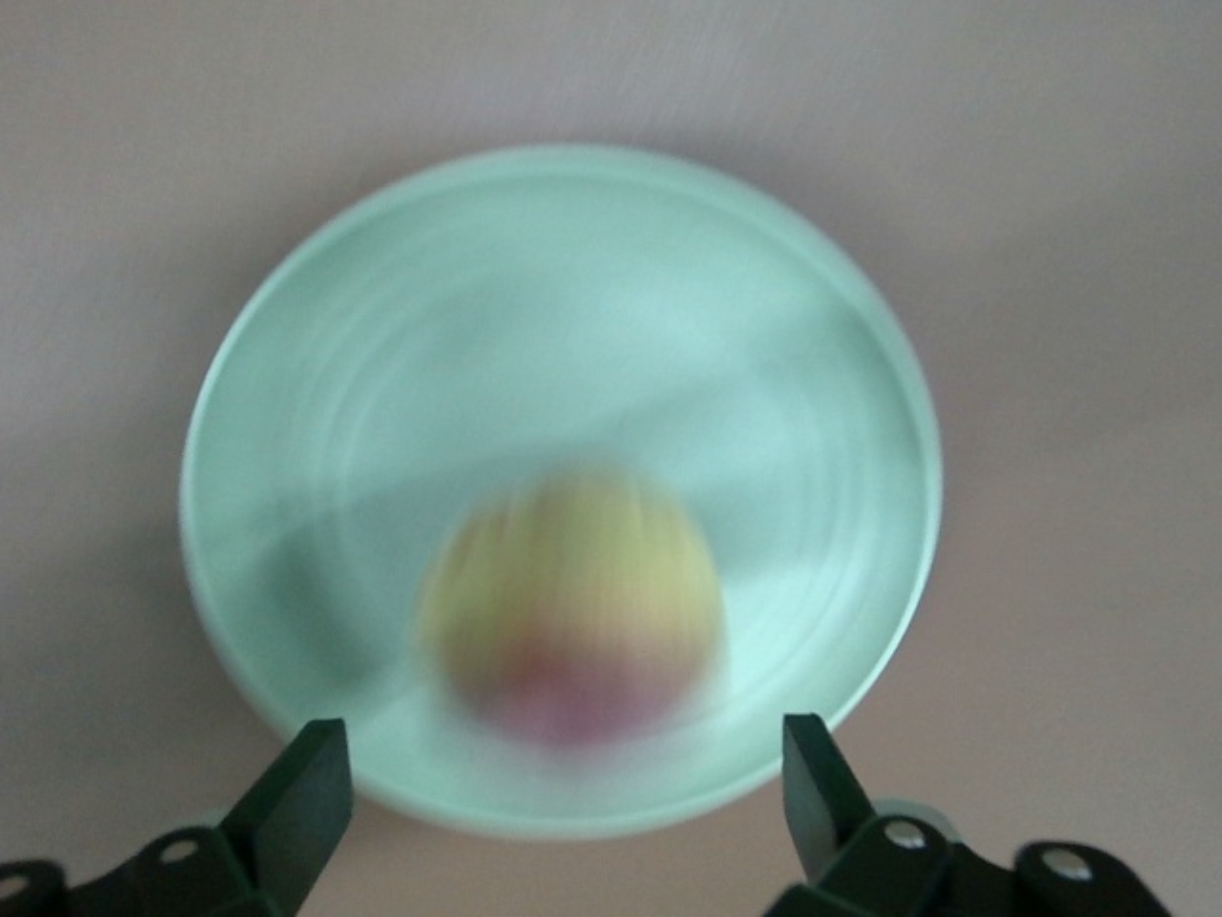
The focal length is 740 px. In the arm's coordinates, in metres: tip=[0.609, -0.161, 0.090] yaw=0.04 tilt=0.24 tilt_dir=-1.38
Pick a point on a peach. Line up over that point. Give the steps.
Peach: at (571, 623)
Going straight down, the gripper lands at: (569, 590)
Error right in the image ≈ 0.001 m
Error up in the image ≈ -0.009 m
Image right, in the arm's axes = (cos(yaw), sin(yaw)) = (cos(0.04), sin(0.04)) = (0.999, 0.040)
Image up, in the arm's axes = (-sin(yaw), cos(yaw)) = (-0.040, 0.999)
Move = error right × image right + error up × image up = 0.001 × (0.999, 0.040) + (-0.009) × (-0.040, 0.999) = (0.001, -0.009) m
New position = tip + move = (0.609, -0.161) + (0.001, -0.009) = (0.610, -0.170) m
Length of the move = √(0.001² + (-0.009)²) = 0.009 m
Lined up to begin with (within 0.02 m)? 0.009 < 0.02, so yes
